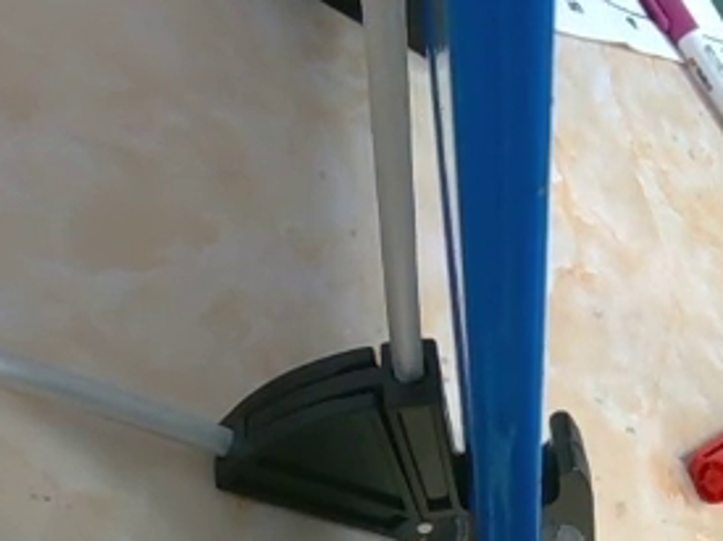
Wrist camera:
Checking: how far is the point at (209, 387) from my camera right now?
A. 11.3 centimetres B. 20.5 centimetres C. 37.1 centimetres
B

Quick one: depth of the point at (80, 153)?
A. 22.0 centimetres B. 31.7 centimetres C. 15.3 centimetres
A

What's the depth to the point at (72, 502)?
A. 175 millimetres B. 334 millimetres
A

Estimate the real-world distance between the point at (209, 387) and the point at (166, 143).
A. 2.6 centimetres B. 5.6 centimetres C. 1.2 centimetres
B

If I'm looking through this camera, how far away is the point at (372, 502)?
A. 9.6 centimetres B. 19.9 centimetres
B

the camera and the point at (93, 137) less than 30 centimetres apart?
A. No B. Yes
B

